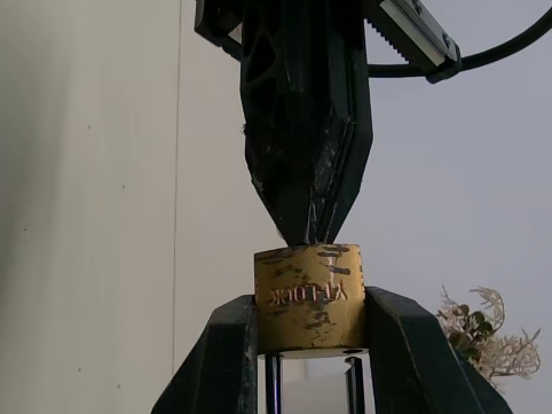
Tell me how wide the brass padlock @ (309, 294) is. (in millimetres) 23 mm
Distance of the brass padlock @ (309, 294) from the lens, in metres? 0.093 m
